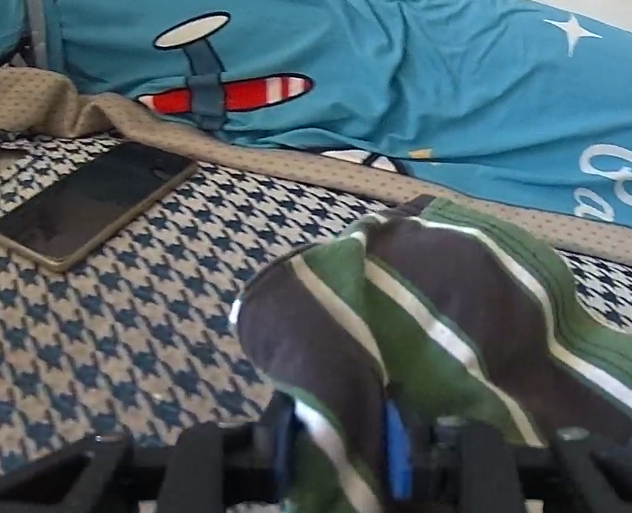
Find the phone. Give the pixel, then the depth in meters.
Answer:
(92, 203), 0.364 meters

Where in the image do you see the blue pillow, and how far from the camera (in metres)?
[403, 77], 0.430 metres

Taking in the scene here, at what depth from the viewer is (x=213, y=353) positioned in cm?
28.8

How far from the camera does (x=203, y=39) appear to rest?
0.46 meters

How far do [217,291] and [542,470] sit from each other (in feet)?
0.86

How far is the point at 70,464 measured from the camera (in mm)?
86

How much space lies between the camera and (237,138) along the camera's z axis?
0.47 m

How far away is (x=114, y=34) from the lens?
471 millimetres

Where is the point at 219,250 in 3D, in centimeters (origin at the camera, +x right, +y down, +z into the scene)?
(-6.3, -0.4, 35.6)

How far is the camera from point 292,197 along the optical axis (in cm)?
41.9

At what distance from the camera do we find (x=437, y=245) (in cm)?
16.8

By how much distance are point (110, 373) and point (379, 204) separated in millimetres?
247

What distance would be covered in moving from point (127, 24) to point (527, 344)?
462 millimetres

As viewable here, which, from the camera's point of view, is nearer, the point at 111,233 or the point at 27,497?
the point at 27,497

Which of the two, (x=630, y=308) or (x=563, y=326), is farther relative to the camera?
(x=630, y=308)

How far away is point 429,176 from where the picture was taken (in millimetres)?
429

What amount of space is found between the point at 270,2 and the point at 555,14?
0.800 ft

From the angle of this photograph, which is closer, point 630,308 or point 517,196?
point 630,308

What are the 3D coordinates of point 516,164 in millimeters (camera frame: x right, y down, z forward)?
(165, -76, 431)
